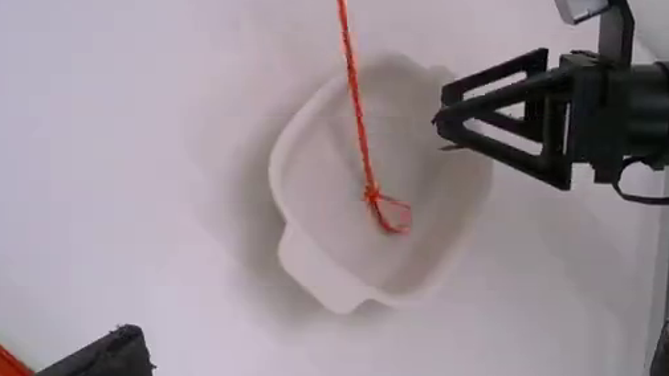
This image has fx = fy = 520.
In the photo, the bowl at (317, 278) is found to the left of the gripper.
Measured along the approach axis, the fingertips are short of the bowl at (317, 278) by 16 cm.
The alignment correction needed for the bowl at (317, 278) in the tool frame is 5 cm to the left and 11 cm down.
